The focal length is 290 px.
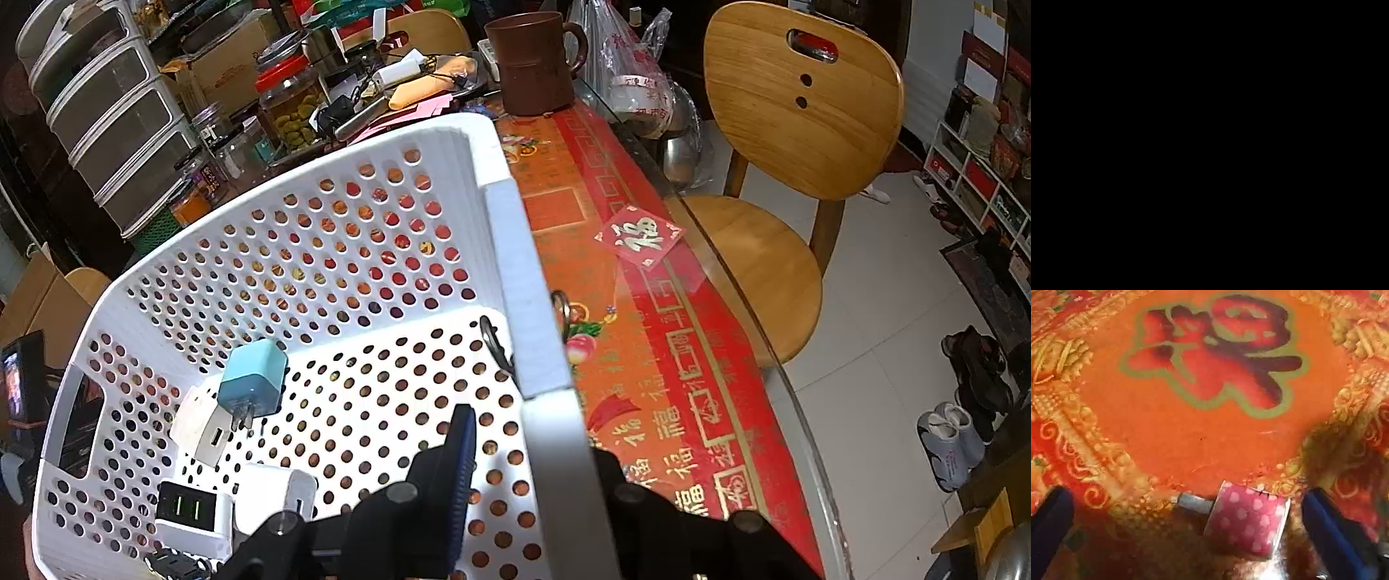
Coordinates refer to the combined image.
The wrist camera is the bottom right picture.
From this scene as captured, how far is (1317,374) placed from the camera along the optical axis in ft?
0.605

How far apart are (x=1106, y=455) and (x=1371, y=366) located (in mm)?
192

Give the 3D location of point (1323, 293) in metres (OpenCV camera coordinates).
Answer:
(0.109, -0.128, 0.231)

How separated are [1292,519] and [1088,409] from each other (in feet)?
0.467

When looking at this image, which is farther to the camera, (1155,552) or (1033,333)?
(1033,333)

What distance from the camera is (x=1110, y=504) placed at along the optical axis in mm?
149

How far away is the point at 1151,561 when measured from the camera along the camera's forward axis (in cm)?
13.4

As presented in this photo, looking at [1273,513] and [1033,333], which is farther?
[1033,333]

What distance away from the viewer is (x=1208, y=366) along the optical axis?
192 mm

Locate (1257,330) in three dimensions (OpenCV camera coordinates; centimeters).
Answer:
(3.6, -7.8, 20.7)

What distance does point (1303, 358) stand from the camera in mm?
192

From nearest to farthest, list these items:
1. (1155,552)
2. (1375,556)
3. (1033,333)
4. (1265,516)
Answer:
(1375,556) → (1265,516) → (1155,552) → (1033,333)

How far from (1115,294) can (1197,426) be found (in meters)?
0.172

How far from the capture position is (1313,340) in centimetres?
20.0

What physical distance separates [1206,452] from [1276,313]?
135 mm

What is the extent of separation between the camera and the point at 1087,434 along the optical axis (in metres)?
0.170

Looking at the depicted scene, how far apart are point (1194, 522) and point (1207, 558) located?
0.79 inches

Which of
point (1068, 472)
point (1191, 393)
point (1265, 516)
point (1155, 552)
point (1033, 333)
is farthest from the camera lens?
point (1033, 333)

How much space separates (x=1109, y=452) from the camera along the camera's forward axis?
0.164 m

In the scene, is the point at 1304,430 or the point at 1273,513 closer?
the point at 1273,513

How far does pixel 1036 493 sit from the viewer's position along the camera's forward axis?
0.496ft

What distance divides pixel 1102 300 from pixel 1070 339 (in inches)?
2.21

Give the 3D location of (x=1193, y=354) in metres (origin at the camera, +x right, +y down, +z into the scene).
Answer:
(-0.012, -0.057, 0.199)
